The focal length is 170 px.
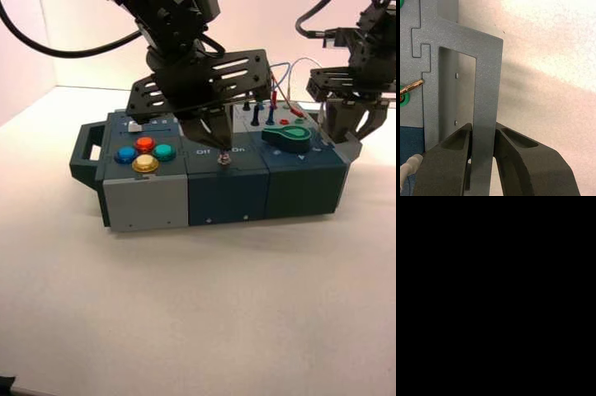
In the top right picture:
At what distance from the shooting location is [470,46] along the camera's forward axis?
0.319 feet

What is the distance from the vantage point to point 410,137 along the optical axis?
11.0 centimetres

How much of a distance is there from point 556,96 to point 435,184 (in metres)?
0.159

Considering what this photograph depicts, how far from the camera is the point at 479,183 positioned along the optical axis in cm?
12.2

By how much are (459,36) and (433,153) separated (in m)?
0.064

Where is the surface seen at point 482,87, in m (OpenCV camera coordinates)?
(-0.010, -0.006, 0.104)

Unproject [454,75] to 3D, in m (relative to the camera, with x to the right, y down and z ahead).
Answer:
(-0.033, -0.017, 0.126)

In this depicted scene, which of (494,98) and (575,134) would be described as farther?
(575,134)

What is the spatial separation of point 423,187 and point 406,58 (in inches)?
2.81

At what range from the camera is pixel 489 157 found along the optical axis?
0.380ft

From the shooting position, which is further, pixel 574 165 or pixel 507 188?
pixel 574 165

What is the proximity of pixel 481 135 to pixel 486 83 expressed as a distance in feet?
0.111

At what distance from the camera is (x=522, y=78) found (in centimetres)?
18.7

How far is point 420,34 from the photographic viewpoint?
0.093m

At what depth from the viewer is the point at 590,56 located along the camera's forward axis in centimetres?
18.5

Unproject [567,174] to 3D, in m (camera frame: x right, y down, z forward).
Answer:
(0.028, 0.031, 0.075)

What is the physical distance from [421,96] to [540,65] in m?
0.125

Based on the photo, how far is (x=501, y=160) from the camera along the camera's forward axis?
0.115 metres

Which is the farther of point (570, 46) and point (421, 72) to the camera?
point (570, 46)

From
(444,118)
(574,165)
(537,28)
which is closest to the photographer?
(444,118)

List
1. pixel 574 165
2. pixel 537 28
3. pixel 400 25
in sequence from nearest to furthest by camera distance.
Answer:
1. pixel 400 25
2. pixel 537 28
3. pixel 574 165

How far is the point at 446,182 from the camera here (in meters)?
0.066
